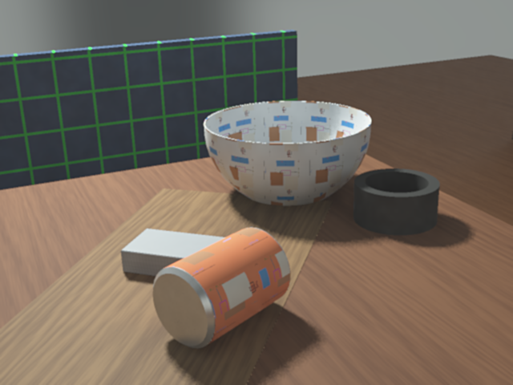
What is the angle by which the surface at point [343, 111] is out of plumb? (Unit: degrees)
2

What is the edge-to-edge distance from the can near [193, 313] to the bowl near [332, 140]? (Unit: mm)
179

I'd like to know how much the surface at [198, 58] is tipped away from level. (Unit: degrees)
90

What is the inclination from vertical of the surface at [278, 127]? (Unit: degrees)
16

